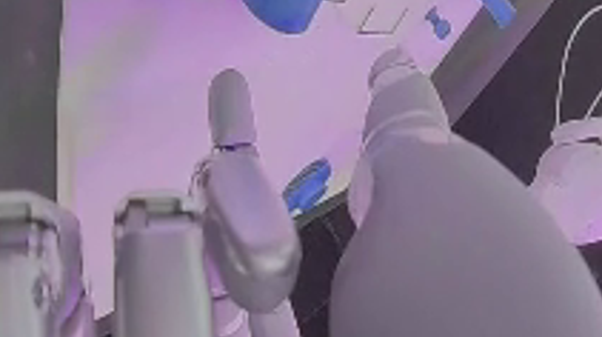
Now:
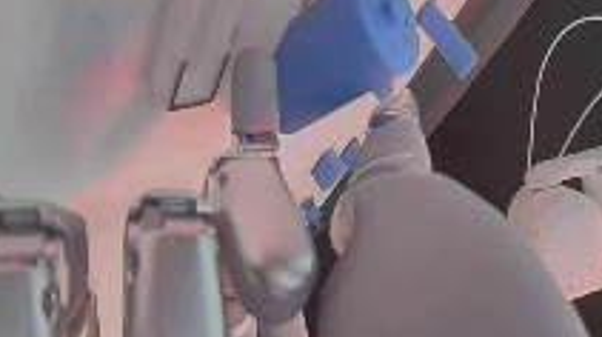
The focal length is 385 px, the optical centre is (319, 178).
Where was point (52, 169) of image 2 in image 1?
[239, 25]
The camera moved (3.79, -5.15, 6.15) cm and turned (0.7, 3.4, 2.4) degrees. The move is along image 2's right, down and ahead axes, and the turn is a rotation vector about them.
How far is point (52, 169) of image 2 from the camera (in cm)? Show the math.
Match in image 1: (239, 25)
Lens distortion: too large to triangulate
Depth by eye ≈ 11.0 cm
